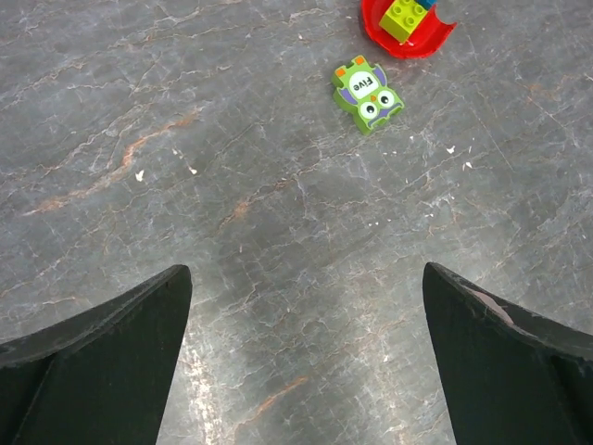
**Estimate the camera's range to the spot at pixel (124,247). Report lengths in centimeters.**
It's 36.0 centimeters away.

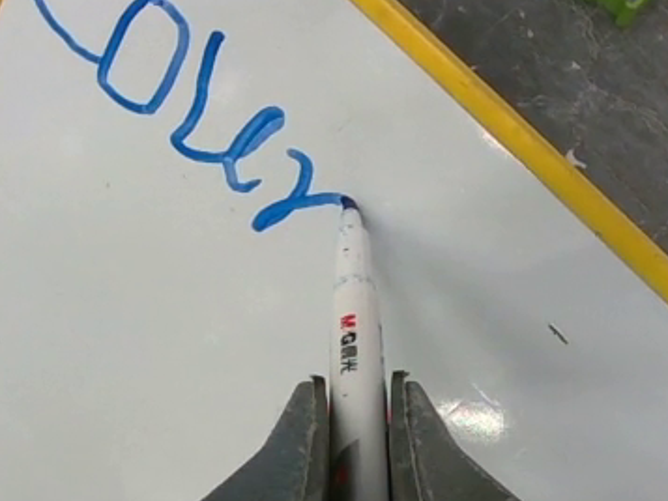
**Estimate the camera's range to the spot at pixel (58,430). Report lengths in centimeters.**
It's 27.0 centimeters away.

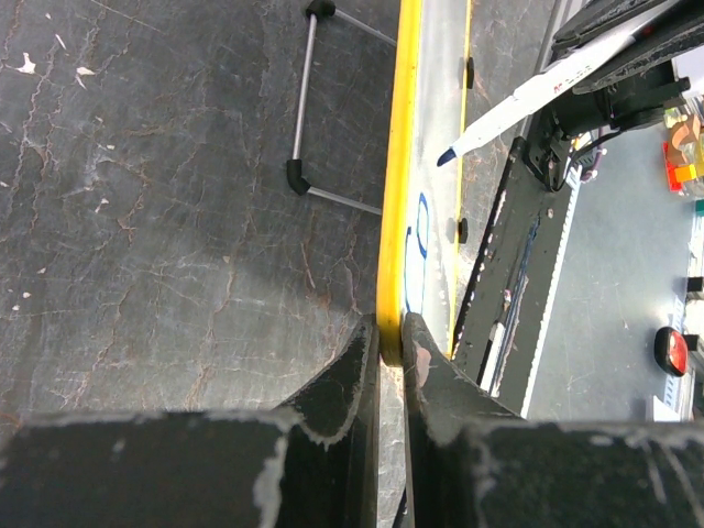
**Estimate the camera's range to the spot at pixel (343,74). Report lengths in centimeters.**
It's 38.1 centimeters away.

